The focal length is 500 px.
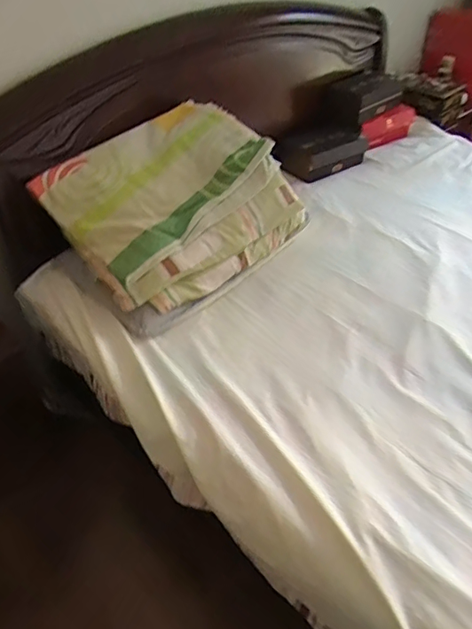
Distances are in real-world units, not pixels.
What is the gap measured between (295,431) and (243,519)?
0.681 ft

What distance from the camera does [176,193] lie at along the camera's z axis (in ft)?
4.544

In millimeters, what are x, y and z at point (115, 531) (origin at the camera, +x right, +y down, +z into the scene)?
(-380, 686, 1584)

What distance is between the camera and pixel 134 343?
1.265m

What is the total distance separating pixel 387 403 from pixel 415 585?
40.4 centimetres

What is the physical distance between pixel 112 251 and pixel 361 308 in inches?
27.52

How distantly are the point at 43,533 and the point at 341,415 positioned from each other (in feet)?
3.387

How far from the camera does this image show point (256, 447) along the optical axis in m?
1.036

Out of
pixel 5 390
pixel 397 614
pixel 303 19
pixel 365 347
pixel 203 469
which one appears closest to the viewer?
pixel 397 614

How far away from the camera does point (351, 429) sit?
1080mm

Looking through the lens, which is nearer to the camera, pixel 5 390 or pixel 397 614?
pixel 397 614

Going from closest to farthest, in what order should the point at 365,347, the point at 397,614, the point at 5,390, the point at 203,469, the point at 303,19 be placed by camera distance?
the point at 397,614
the point at 203,469
the point at 365,347
the point at 5,390
the point at 303,19

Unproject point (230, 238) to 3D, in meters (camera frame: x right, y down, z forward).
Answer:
(-0.016, -0.209, 1.379)

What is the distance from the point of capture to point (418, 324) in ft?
4.412

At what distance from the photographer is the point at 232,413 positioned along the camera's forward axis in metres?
1.107

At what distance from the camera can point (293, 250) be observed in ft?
5.422

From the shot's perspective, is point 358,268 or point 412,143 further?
point 412,143

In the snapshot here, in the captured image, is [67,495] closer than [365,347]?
No

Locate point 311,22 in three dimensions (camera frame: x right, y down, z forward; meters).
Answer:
(0.319, -1.231, 2.109)

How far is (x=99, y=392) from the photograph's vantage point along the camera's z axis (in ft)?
4.313

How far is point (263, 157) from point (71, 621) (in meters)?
1.319

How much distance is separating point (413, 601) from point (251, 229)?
3.142ft

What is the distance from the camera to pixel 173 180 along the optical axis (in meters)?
1.402
